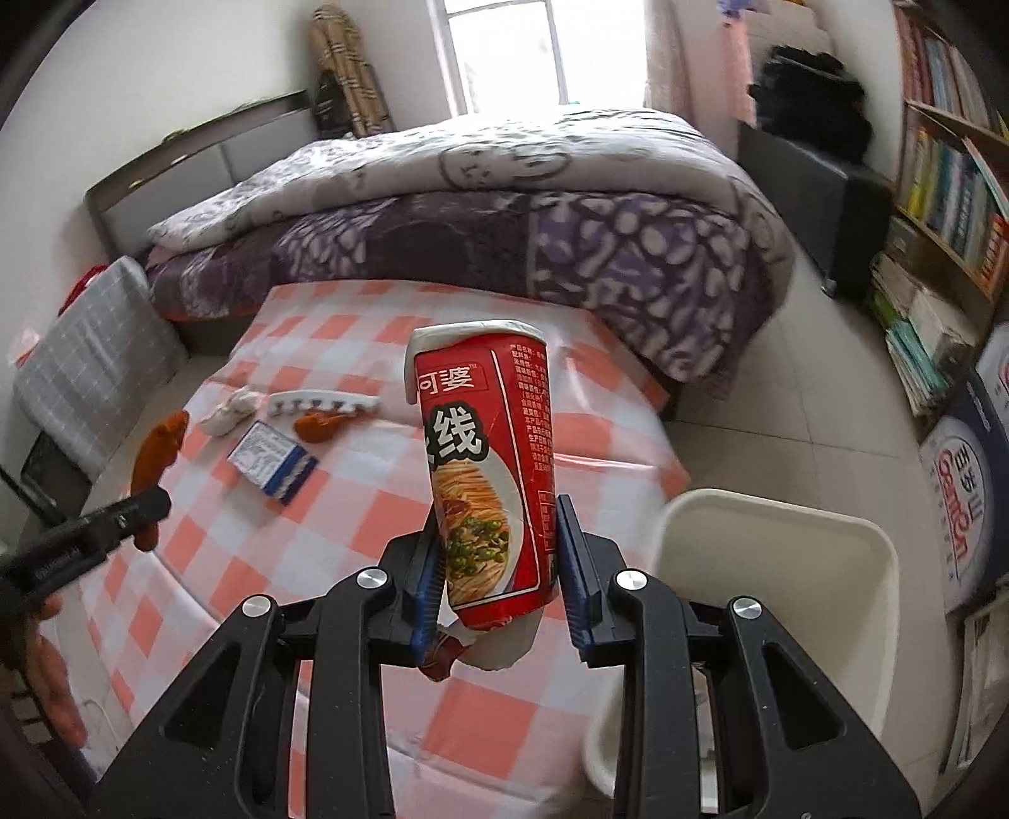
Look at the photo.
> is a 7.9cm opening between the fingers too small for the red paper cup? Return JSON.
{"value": false}
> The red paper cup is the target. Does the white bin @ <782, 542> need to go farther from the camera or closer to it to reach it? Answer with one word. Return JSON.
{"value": "closer"}
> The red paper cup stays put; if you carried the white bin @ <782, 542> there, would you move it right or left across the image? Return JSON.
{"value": "left"}
